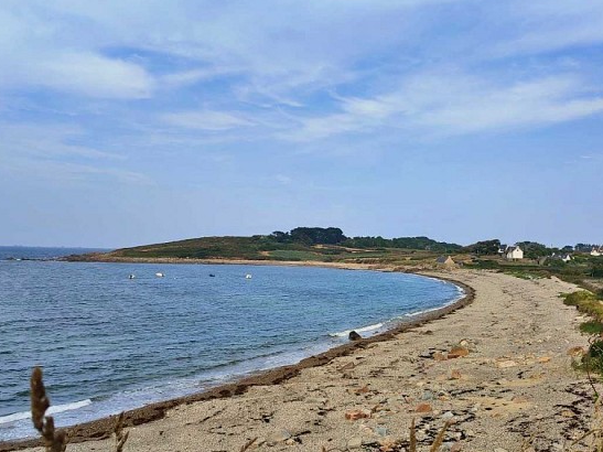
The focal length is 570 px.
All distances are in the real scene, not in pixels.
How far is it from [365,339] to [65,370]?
50.0 ft

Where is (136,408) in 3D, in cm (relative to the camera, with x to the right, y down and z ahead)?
(-503, 558, 1749)

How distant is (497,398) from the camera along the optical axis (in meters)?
14.2

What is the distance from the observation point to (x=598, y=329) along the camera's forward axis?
2521 cm

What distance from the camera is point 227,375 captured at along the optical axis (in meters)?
22.9

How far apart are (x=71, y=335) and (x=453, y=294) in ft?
156

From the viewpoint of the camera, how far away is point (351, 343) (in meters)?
29.4

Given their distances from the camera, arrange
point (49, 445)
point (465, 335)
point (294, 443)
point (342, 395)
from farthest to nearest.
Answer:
point (465, 335), point (342, 395), point (294, 443), point (49, 445)

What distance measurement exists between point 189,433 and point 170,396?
5.94 metres

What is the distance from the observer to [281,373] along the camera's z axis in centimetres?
2196

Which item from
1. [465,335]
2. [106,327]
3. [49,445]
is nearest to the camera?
[49,445]

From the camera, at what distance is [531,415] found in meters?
12.2

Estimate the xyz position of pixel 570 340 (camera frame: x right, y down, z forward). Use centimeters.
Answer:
(1167, 496, 2401)

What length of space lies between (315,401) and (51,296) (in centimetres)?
4972

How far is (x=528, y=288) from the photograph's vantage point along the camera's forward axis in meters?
66.0

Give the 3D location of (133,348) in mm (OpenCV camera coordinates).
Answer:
(-8282, 6111, 28441)

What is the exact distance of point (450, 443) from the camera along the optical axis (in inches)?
425

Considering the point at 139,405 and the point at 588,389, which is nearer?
the point at 588,389

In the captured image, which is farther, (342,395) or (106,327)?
(106,327)

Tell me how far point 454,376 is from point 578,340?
9.27 metres

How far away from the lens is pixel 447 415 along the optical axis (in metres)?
12.9

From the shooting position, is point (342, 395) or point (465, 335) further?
point (465, 335)

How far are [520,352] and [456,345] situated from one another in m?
3.55
